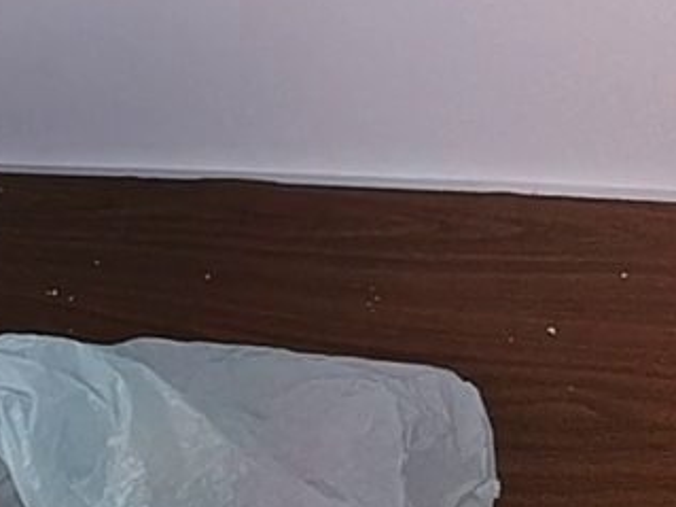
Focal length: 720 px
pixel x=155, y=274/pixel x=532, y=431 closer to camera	Pixel x=532, y=431
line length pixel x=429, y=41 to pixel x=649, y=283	26.8 centimeters
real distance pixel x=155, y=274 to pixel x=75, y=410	42.1 centimeters
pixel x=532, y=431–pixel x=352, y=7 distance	36.7 centimeters
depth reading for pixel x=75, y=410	19.1 centimeters
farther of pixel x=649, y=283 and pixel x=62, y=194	Pixel x=62, y=194
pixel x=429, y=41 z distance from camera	58.9 centimeters
